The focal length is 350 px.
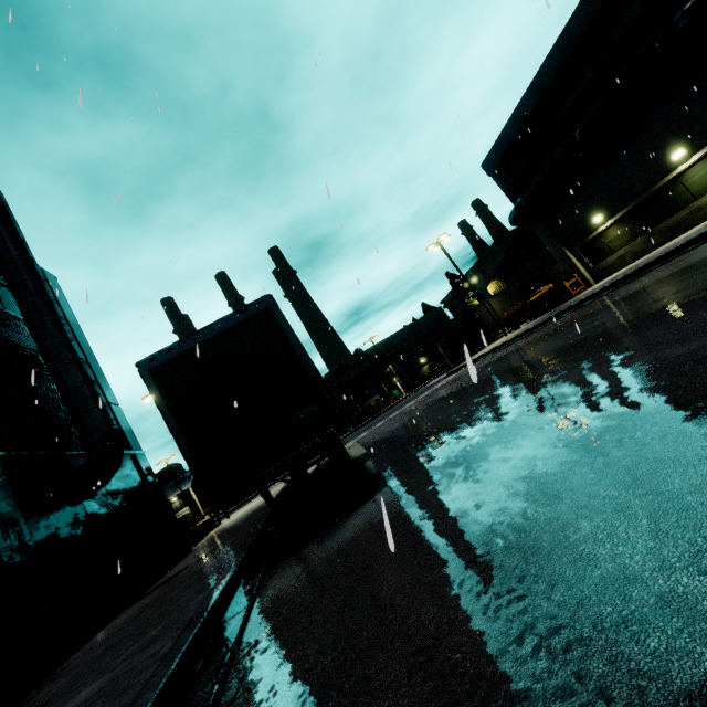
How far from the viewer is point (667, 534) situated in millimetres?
1649

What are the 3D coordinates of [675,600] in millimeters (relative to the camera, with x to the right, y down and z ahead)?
(1225, 939, 1345)

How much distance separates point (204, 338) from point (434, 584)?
5.36 metres

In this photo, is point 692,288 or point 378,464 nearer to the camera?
point 692,288

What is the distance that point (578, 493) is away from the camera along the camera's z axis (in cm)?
240

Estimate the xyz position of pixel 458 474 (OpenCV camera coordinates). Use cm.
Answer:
(128, 147, 429)

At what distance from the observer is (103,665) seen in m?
4.88

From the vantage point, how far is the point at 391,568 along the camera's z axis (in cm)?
303

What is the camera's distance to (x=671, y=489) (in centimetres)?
190

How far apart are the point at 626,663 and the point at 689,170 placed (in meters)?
21.8

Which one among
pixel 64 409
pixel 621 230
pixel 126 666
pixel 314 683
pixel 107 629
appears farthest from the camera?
pixel 621 230

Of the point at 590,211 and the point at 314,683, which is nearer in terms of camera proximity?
the point at 314,683

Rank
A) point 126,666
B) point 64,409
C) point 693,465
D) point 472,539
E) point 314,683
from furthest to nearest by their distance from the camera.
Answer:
point 64,409 > point 126,666 > point 472,539 > point 314,683 > point 693,465

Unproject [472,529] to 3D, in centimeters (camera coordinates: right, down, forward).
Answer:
(94, 140, 281)

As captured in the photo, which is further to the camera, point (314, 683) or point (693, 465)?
point (314, 683)

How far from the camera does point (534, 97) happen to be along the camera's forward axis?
62.8 ft

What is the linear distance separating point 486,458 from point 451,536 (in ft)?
5.01

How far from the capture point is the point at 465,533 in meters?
2.82

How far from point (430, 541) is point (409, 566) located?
30cm

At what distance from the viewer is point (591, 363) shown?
5406mm

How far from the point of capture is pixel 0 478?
8.29m

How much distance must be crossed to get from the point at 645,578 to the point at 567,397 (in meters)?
3.45

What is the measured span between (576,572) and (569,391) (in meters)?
3.53
